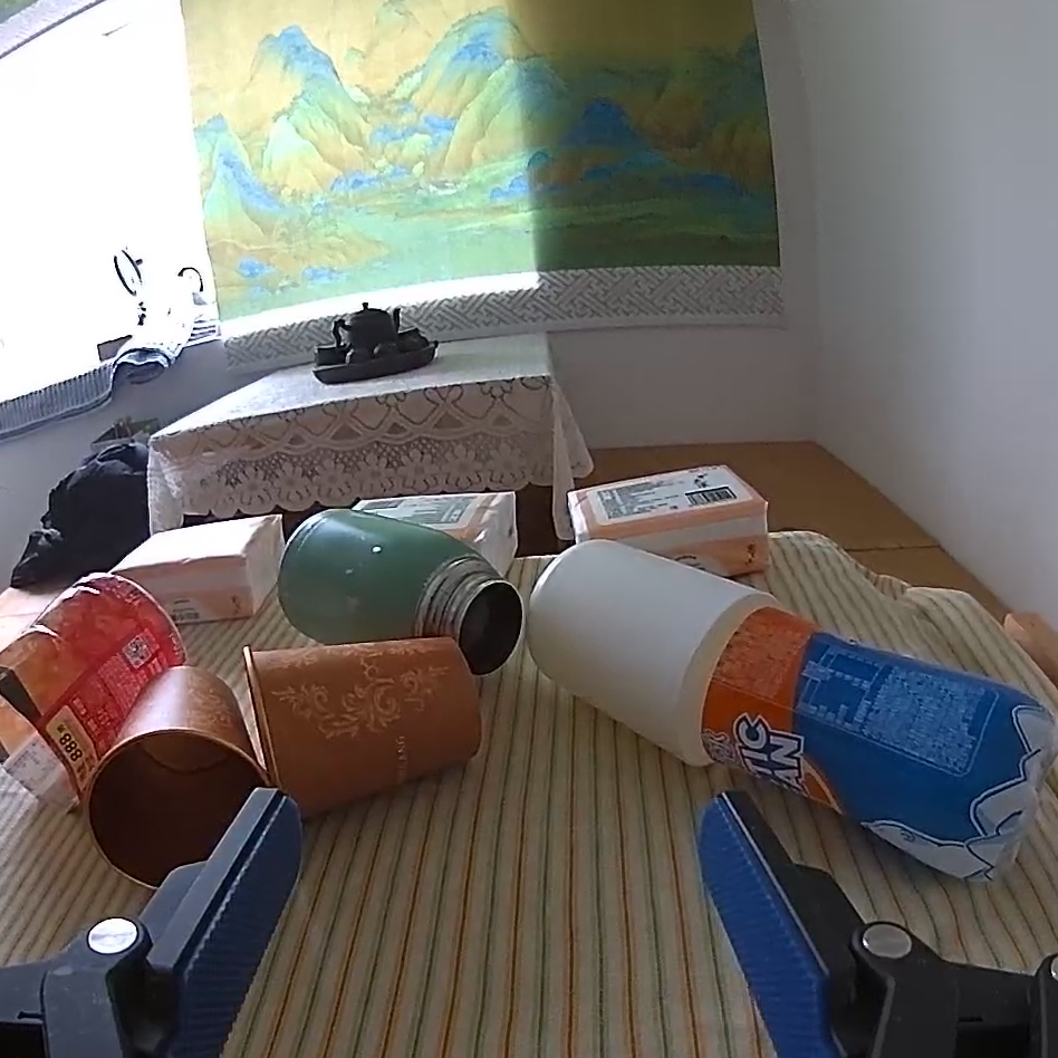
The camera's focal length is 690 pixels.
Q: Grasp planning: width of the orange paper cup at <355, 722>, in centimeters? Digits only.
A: 5.7
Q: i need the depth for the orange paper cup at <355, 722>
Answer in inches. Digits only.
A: 9.6
